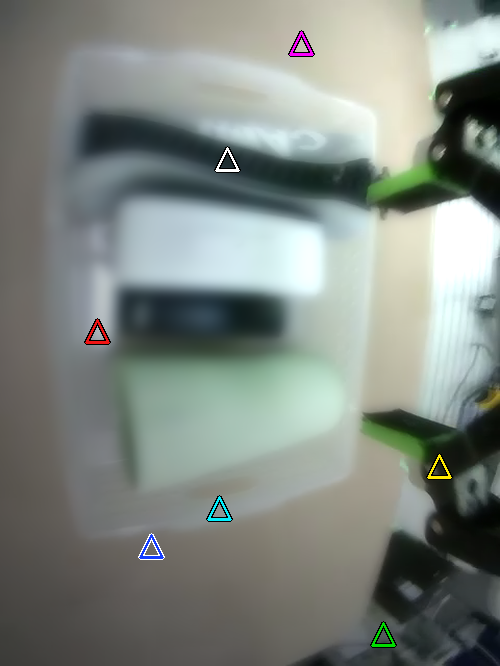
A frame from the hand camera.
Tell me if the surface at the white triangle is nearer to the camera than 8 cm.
No.
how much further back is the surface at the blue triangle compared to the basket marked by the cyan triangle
5.9 cm.
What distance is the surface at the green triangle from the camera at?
159.1 cm.
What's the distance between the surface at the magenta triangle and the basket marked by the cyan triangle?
39.6 cm.
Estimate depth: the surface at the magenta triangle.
27.2 cm.
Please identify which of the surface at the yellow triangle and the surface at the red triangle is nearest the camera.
The surface at the yellow triangle.
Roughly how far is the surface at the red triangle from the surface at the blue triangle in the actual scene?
20.8 cm.
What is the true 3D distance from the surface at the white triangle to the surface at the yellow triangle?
16.0 cm.
